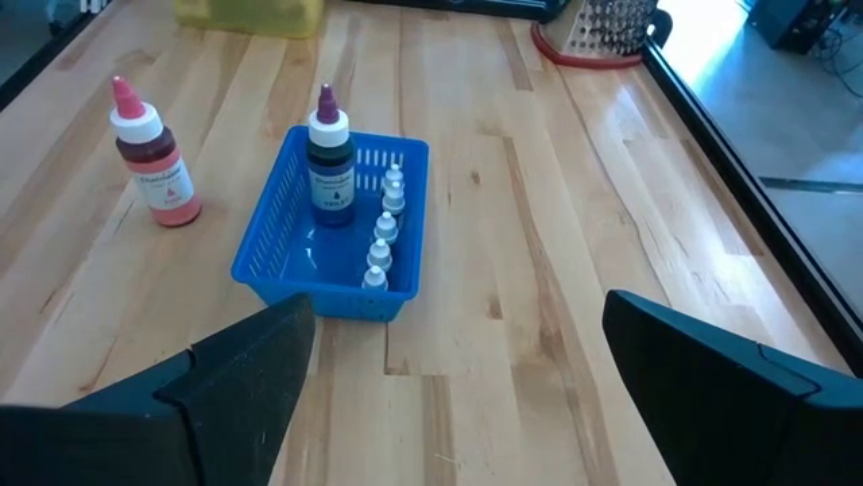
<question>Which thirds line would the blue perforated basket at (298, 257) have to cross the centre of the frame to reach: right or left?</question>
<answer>right</answer>
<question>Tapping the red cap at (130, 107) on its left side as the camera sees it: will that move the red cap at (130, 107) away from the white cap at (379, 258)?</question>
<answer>no</answer>
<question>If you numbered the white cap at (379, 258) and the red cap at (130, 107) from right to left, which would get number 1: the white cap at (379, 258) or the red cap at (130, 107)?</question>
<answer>the white cap</answer>
